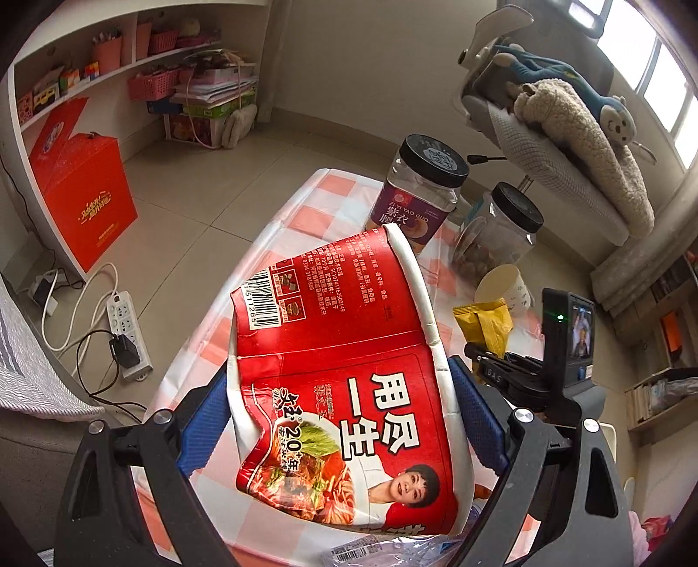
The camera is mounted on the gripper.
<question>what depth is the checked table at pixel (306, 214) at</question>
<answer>411mm.</answer>
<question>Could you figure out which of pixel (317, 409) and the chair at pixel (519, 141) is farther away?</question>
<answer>The chair at pixel (519, 141).</answer>
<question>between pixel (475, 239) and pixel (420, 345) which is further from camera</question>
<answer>Pixel (475, 239).</answer>
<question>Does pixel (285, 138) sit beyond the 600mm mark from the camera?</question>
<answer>Yes.</answer>
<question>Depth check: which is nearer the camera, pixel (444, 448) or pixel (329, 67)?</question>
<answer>Pixel (444, 448).</answer>
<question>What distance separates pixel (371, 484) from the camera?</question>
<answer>75mm.</answer>
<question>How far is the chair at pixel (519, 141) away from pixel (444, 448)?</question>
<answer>480mm.</answer>
